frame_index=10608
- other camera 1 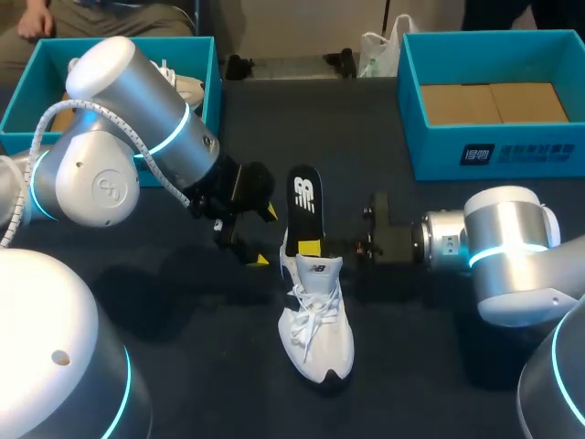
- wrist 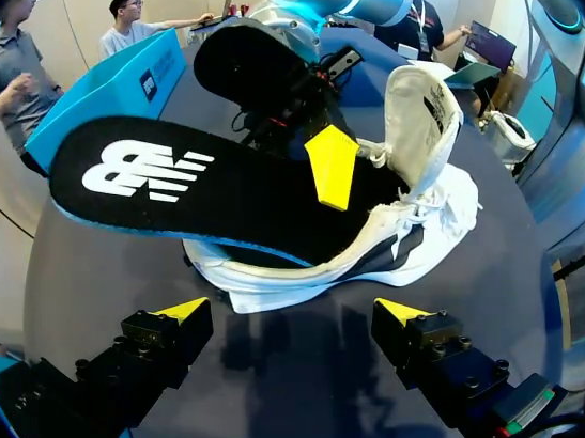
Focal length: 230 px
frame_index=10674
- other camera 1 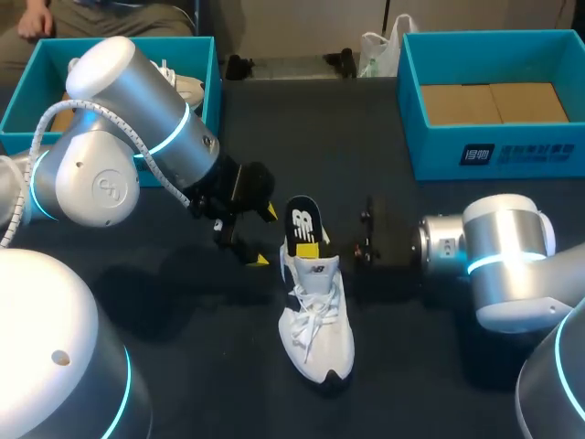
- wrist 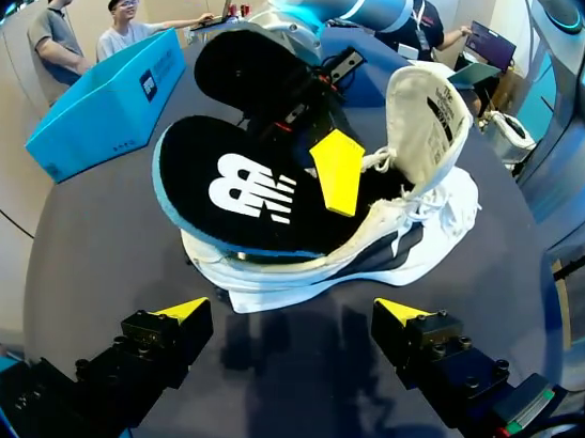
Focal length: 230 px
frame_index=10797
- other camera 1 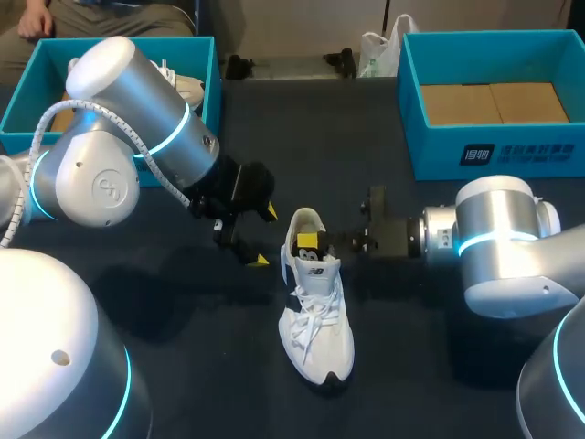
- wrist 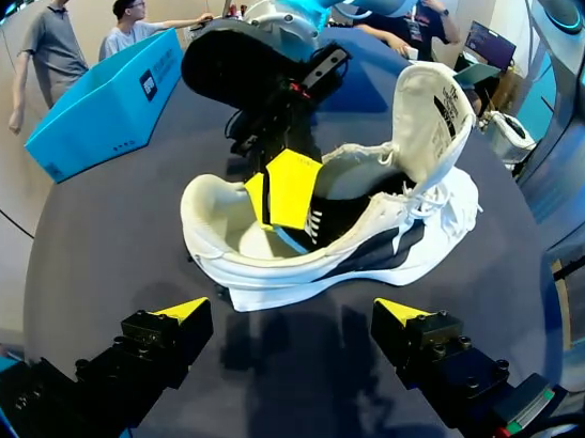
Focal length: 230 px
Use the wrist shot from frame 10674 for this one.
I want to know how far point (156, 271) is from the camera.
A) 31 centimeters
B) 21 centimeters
B
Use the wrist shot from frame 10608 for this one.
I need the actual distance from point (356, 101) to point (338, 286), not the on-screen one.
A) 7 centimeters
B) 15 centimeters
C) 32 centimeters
C
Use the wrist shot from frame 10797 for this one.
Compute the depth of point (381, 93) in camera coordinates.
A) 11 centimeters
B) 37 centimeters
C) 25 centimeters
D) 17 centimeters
B
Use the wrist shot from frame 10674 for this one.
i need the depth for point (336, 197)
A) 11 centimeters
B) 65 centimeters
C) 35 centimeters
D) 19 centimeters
A
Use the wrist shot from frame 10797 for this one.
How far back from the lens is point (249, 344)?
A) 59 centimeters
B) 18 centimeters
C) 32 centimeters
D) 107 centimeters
B
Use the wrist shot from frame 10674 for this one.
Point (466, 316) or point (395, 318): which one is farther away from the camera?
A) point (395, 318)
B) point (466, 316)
B
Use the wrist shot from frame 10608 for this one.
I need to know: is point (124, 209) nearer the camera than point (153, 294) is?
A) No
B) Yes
B
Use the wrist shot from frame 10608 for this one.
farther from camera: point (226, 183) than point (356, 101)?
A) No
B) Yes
A
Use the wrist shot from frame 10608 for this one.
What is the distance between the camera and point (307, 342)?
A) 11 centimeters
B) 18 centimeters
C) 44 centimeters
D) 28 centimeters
B
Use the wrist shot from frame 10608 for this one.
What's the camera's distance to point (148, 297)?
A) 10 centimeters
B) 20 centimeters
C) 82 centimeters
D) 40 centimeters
B
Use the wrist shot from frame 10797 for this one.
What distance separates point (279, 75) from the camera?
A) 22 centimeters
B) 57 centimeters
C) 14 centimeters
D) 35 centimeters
C
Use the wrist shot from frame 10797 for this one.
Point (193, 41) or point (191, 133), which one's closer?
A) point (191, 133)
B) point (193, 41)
B
